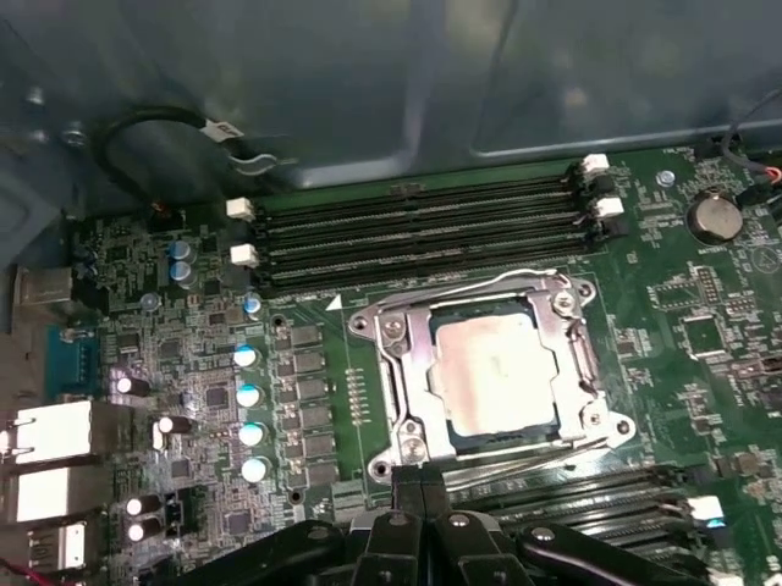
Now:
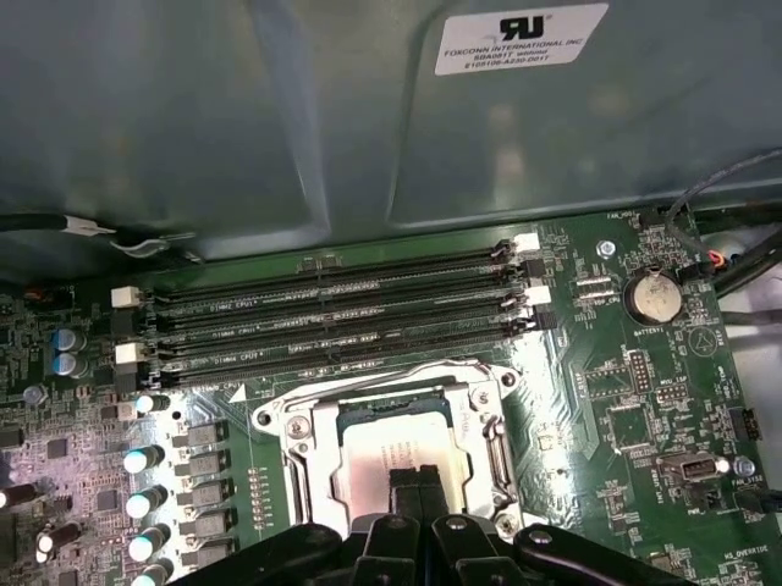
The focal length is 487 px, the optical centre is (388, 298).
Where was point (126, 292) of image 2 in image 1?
[240, 202]
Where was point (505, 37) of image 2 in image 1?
out of view
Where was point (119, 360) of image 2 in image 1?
[235, 259]
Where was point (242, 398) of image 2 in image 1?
[338, 306]
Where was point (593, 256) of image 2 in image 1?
[654, 185]
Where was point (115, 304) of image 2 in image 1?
[230, 213]
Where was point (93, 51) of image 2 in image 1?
out of view
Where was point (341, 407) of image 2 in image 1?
[432, 310]
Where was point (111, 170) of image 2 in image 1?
[262, 55]
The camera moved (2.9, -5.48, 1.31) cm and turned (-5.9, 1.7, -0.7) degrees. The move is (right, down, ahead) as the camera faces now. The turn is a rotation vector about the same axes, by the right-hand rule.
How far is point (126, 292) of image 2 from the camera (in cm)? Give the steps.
In image 1: (240, 202)
Lens distortion: small
Corrected for the turn = (240, 202) rotated by (5.9, -1.7, 0.7) degrees = (221, 145)
Disparity in y = 145 - 292 = -147 px
Pixels from centre = 145 - 298 = -153 px
Depth = (focal length * move down - pixels from centre * move ahead) / disparity = (487 * (-5.48) - (-153) * 1.31) / (-147) = (-2668.76 - (-200.43)) / (-147) = -2468.33 / (-147) = 16.8 cm
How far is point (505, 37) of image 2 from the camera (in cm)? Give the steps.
In image 1: out of view, so can't triangulate
Depth ≈ 9.1 cm
